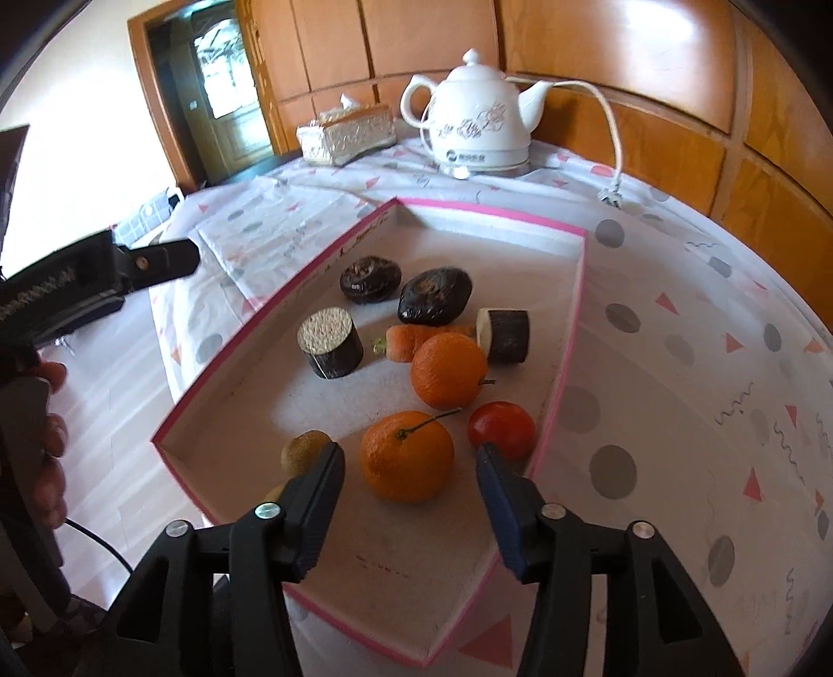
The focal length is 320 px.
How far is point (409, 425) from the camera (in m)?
0.129
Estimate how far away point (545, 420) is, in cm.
13.3
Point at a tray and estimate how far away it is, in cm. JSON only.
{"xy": [397, 574], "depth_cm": 11.6}
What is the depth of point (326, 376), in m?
0.185
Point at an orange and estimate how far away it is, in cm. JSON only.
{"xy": [406, 450], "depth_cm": 12.2}
